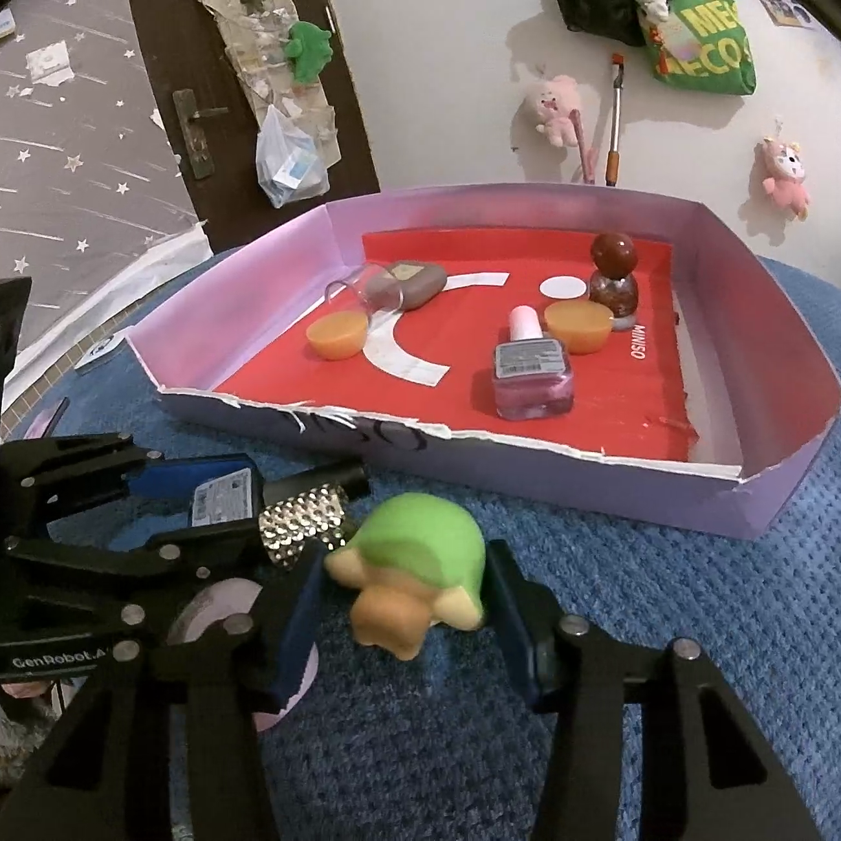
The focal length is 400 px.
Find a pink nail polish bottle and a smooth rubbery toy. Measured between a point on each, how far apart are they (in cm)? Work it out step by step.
Pink nail polish bottle: at (530, 366), depth ≈ 15.6 cm
Smooth rubbery toy: at (415, 559), depth ≈ 9.7 cm
Gap across the image ≈ 7.9 cm
Depth gap = 15.6 - 9.7 = 5.9 cm
Straight-line distance = sqrt(gap across the image^2 + depth gap^2) = sqrt(7.9^2 + 5.9^2) = 9.9 cm
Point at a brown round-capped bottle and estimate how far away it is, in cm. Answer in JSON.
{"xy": [613, 284], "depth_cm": 18.0}
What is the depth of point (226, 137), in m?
0.687
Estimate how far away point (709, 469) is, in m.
0.084
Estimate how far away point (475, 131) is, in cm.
97.9
